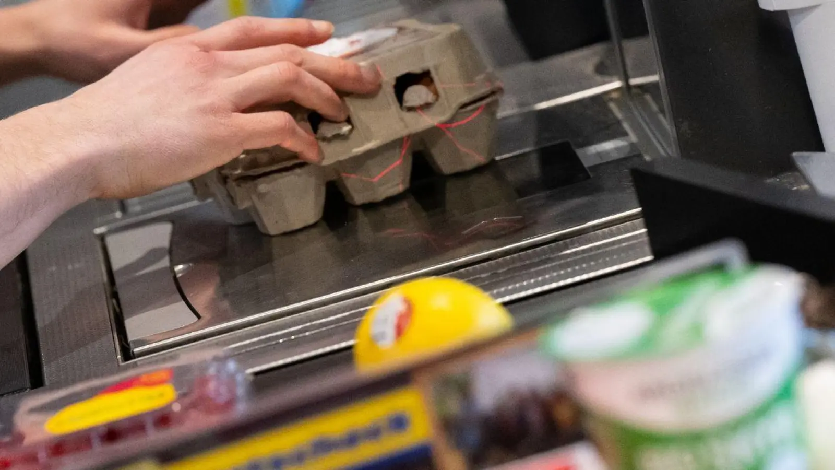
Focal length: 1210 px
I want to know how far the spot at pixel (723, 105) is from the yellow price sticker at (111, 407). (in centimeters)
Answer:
38.9 centimeters.
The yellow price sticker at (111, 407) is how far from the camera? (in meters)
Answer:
0.509 meters.
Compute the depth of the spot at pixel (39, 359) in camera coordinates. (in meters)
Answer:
0.666 meters.
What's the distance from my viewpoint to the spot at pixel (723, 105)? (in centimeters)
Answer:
70.1 centimeters.
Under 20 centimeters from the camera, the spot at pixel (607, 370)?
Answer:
No.
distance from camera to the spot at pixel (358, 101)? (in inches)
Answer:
27.8 inches.
